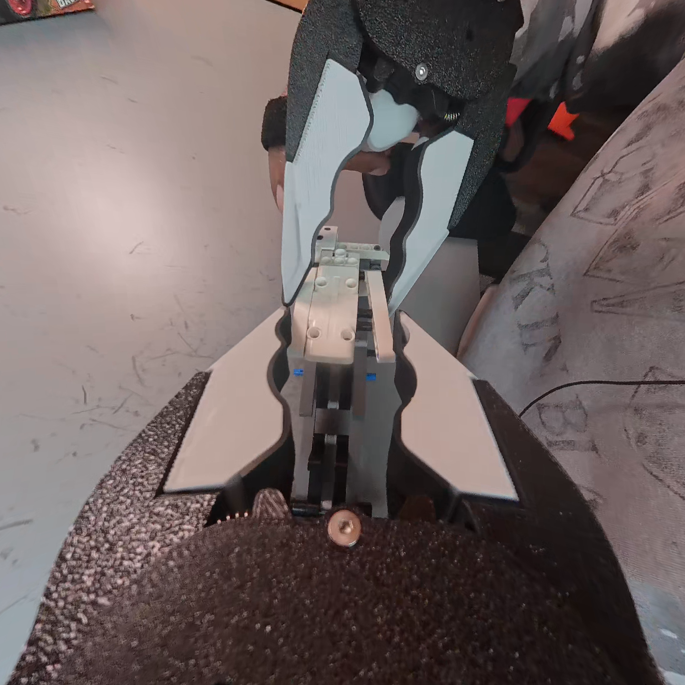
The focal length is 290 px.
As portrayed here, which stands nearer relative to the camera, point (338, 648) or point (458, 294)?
point (338, 648)

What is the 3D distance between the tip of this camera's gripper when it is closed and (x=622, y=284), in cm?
16.0

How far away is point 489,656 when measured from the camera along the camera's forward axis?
0.039 metres

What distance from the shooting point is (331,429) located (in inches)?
6.63

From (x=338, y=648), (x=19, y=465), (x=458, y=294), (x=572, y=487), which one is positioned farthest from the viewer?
(x=458, y=294)

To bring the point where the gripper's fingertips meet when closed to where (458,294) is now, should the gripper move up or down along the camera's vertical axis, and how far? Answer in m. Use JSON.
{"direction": "up", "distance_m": 0.035}

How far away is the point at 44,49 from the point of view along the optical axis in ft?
0.998

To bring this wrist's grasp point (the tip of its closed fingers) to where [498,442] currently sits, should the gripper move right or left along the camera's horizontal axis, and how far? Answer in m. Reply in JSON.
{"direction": "right", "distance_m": 0.039}

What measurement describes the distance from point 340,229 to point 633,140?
0.701ft

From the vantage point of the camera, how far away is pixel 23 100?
27.3 cm

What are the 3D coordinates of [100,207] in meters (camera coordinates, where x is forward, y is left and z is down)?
(0.249, 0.209, -0.117)

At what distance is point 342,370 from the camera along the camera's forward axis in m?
0.170

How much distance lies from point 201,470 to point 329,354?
7.7 centimetres

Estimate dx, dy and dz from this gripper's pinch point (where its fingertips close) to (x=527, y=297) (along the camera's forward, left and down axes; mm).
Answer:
(70, -143, -20)

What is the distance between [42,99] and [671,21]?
512mm

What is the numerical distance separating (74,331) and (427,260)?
24.7cm

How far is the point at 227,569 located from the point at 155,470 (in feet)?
0.101

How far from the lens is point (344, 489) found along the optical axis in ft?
0.561

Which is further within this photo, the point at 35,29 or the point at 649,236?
the point at 35,29

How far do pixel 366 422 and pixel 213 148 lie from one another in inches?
12.48

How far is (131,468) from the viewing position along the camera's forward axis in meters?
0.065

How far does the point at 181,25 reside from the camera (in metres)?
0.370

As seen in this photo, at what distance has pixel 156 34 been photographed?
354 millimetres

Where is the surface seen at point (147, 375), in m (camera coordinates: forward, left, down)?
(0.206, 0.140, 0.023)

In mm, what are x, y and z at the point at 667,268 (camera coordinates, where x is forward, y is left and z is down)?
(143, -161, -37)

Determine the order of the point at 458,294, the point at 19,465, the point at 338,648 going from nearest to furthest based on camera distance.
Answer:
the point at 338,648
the point at 19,465
the point at 458,294

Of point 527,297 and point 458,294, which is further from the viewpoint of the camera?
point 458,294
